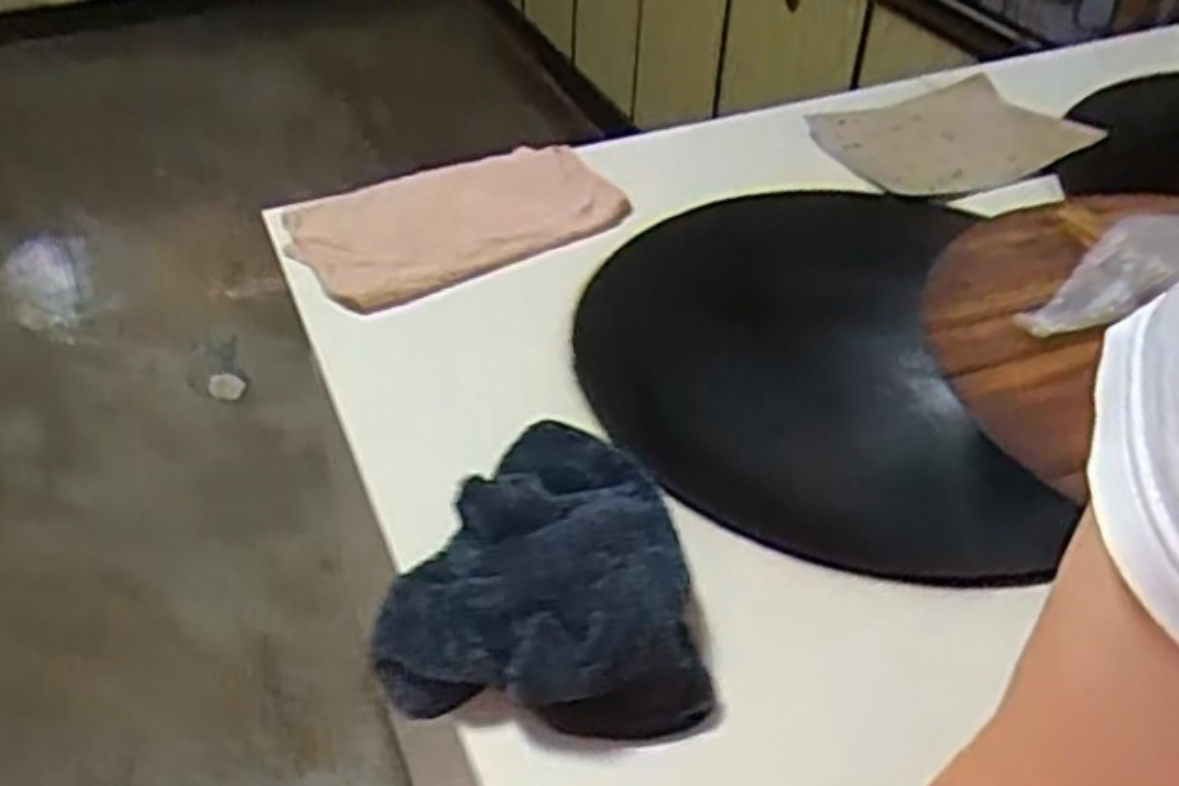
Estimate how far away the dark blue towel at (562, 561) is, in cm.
71.4
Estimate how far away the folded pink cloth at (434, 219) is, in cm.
108.4
